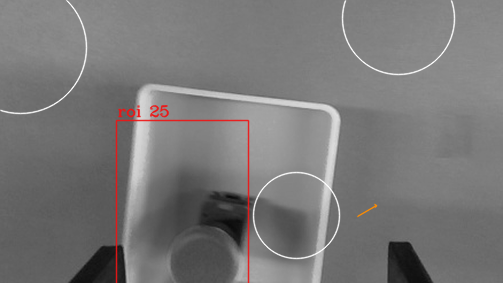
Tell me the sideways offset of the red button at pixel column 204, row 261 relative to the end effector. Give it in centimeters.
Left 3.3 cm.
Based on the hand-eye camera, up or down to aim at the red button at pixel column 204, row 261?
Down.
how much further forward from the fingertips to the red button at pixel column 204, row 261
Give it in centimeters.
About 6.4 cm.
